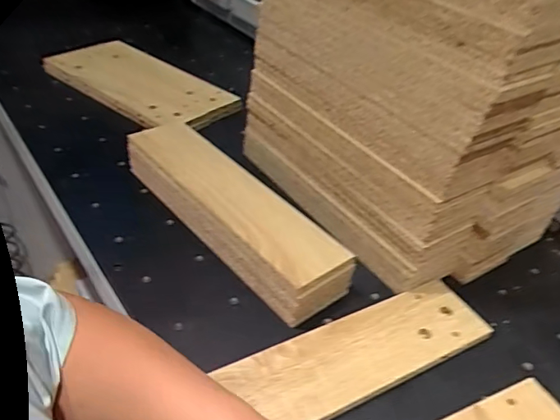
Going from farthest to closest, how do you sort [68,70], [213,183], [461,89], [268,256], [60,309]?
[68,70]
[213,183]
[268,256]
[461,89]
[60,309]

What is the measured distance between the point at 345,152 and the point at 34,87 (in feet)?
1.95

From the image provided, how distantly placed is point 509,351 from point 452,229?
0.15m

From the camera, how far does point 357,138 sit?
0.61 m

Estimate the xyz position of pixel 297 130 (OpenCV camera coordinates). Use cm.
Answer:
(2.4, -10.9, 68.5)

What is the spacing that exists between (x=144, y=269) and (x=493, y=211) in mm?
417

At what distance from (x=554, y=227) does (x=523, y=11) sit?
44.4cm

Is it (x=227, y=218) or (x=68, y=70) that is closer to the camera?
(x=227, y=218)

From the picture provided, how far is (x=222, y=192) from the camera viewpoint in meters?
0.62

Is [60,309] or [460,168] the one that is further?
[460,168]

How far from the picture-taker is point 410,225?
0.57 m

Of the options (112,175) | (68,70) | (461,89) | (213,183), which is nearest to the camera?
(461,89)

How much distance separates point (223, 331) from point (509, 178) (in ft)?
1.19

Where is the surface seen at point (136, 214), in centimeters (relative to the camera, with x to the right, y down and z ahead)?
(-19.0, 0.6, 66.7)

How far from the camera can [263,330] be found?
538 millimetres

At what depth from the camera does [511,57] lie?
0.43 m

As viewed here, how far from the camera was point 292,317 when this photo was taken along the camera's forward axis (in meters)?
0.56

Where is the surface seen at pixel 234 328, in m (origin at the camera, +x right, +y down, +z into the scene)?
(-0.049, 0.127, 0.540)

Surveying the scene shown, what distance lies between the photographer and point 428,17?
1.586 feet

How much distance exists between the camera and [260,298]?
592 millimetres

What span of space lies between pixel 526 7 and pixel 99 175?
1.861 feet

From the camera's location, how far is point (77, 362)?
0.36m

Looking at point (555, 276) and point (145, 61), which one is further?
point (145, 61)
